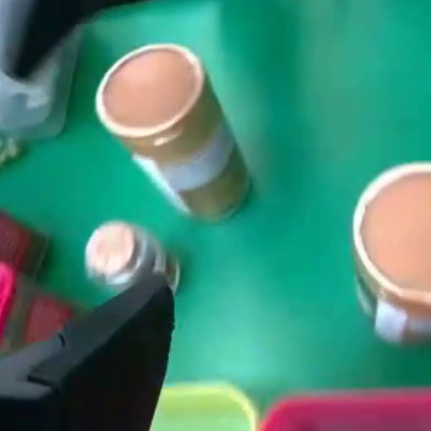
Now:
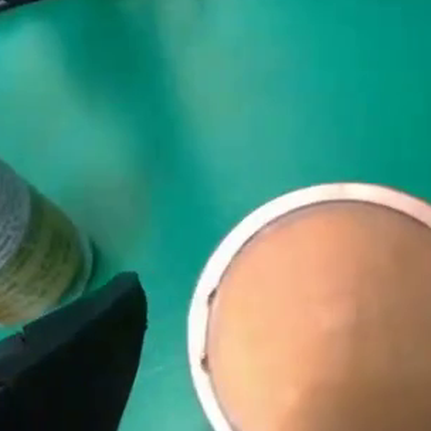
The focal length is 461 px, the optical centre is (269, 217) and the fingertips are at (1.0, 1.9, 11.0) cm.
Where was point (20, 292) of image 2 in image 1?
[215, 195]
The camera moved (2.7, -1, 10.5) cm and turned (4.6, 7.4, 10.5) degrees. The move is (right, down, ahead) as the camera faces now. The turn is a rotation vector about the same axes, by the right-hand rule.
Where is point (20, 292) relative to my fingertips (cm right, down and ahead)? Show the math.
Same point in image 1: (215, 195)
Lens distortion: small
With the camera's turn undone = (215, 195) rotated by (-4.6, -7.4, -10.5) degrees = (154, 248)
Disparity in x = 154 − 20 = 134 px
Pixels from centre = 154 − 269 = -115 px
Depth = (focal length × move right − pixels from centre × move ahead) ÷ disparity = (461 × 2.7 − (-115) × 10.5) ÷ 134 = (1244.7 − (-1207.5)) ÷ 134 = 2452.2 ÷ 134 = 18.3 cm
Right of the camera = (x − centre x) × depth ÷ focal length = (20 − 269) × 18.3 ÷ 461 = -9.9 cm
Down from the camera = (y − centre y) × depth ÷ focal length = (292 − 217) × 18.3 ÷ 461 = 3.0 cm
From the fingertips = (right, down, depth) − fingertips = (-9.9, 3.0, 18.3) − (1.0, 1.9, 11.0) = (-10.9, 1.1, 7.3) cm
Is that point where the fingertips would close? no
